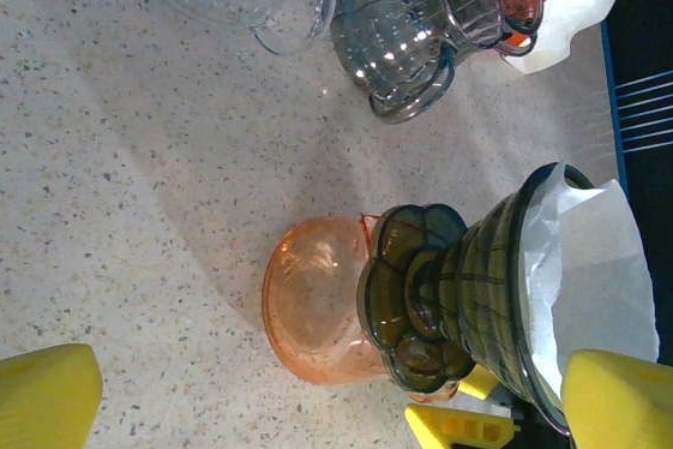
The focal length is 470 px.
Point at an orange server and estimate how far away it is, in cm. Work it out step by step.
Pixel: (317, 300)
Opposite edges: (316, 218), (326, 385)
Size in pixels = sqrt((326 - 316)^2 + (385 - 218)^2) = 167 px
Actual size: about 10.7 cm
Depth = focal length * actual size / size in pixels = 470 * 10.7 / 167 = 30.1 cm
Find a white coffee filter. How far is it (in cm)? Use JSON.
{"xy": [598, 262], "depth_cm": 18.8}
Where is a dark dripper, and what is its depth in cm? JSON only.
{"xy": [467, 292], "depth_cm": 18.3}
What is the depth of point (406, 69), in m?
0.309
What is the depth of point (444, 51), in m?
0.294
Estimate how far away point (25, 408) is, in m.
0.073
